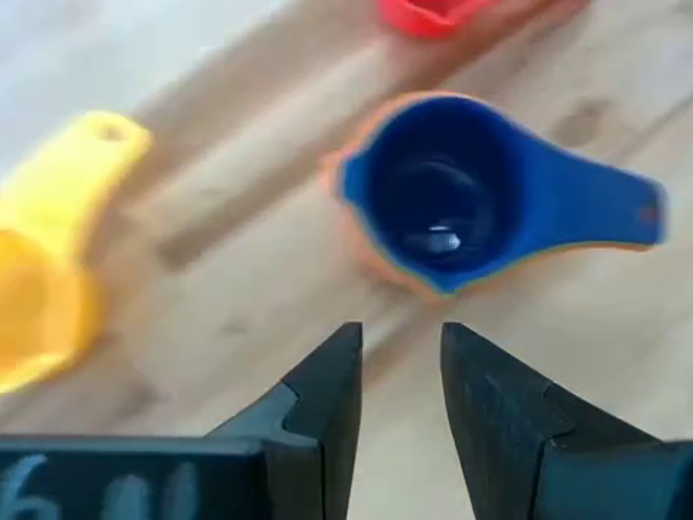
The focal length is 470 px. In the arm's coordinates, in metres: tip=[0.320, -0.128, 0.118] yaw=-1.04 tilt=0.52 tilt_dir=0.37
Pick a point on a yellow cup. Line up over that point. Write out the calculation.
Yellow cup: at (2, 317)
Spot straight below the gripper: (363, 344)
Gap right in the image ≈ -0.175 m
Gap up in the image ≈ 0.014 m
Image right, in the arm's axes = (cos(yaw), sin(yaw)) = (cos(-1.04), sin(-1.04)) = (0.506, -0.862)
Image up, in the arm's axes = (-sin(yaw), cos(yaw)) = (0.862, 0.506)
Move = gap right · image right + gap up · image up = -0.175 · (0.506, -0.862) + 0.014 · (0.862, 0.506) = (-0.076, 0.158) m
New position = tip + move = (0.320, -0.128) + (-0.076, 0.158) = (0.244, 0.030) m
Length of the move = √((-0.076)² + 0.158²) = 0.175 m
Lined up to begin with (within 0.02 m)? 0.175 ≥ 0.02, so no
